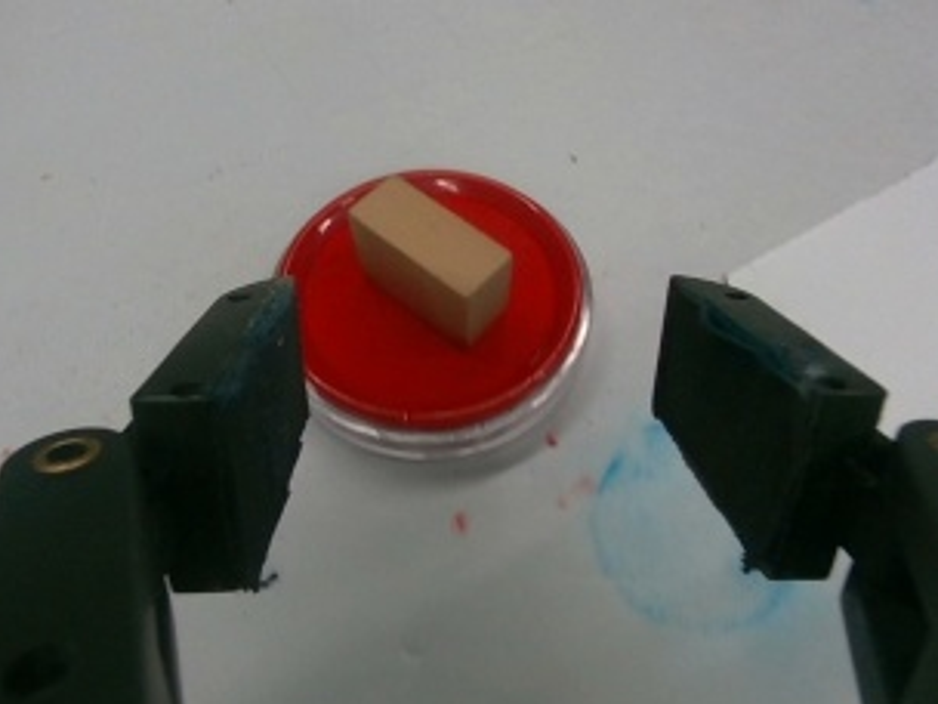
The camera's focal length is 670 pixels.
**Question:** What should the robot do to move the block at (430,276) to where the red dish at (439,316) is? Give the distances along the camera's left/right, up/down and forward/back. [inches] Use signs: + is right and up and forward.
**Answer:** (0.1, -0.3, 0.4)

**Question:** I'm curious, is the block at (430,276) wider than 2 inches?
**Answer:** No.

